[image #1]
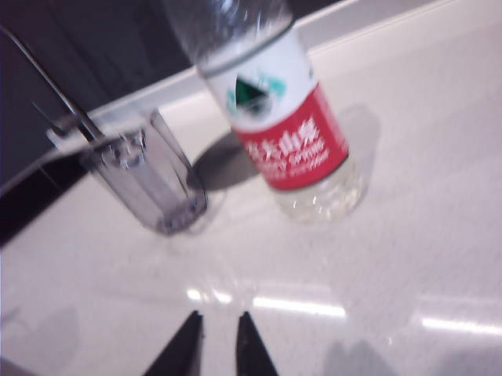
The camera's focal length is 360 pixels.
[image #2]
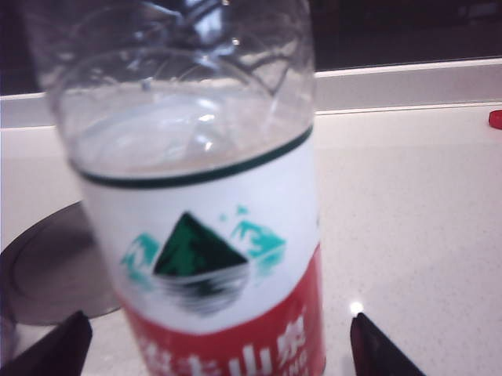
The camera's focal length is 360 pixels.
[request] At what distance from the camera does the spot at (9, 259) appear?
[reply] 28.6 cm
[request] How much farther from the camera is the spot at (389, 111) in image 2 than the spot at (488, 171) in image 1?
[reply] 27.8 cm
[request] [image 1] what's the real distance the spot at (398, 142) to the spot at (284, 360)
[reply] 19.9 cm
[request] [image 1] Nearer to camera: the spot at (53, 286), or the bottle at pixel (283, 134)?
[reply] the bottle at pixel (283, 134)
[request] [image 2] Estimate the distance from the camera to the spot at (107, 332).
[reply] 20.8 cm
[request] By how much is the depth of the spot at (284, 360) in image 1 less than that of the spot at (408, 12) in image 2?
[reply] 27.9 cm
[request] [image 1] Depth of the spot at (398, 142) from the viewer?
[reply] 30.0 cm
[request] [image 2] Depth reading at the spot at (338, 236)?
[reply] 26.2 cm
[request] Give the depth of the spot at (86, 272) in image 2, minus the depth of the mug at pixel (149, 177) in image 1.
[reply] -5.5 cm
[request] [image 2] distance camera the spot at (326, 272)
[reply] 23.0 cm
